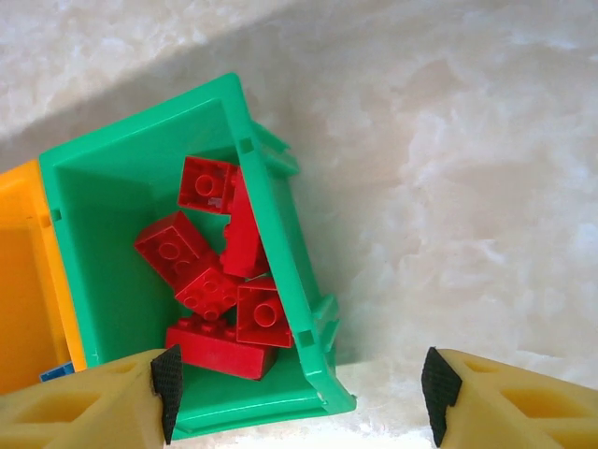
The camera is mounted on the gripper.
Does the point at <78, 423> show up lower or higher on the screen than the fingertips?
Lower.
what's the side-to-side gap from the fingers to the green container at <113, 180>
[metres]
0.115 m to the left.
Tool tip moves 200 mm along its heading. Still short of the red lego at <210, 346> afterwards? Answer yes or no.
No.
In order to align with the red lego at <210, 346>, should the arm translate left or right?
Left.
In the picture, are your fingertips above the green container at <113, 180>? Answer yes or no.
No.
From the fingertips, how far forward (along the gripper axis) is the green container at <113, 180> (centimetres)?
Approx. 14.9 cm.
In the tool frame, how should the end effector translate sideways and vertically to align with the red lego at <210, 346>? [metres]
0.052 m to the left and 0.085 m down.
